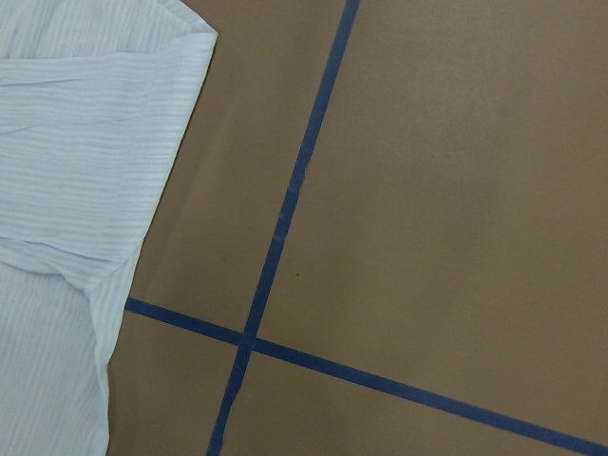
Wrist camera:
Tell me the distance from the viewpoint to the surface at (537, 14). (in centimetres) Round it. 32
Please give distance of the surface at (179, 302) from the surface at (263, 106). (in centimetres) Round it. 16
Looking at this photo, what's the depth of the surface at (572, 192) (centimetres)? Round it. 31
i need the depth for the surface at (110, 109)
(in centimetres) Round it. 33
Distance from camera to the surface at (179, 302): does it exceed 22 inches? nope
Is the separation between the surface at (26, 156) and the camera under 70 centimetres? yep
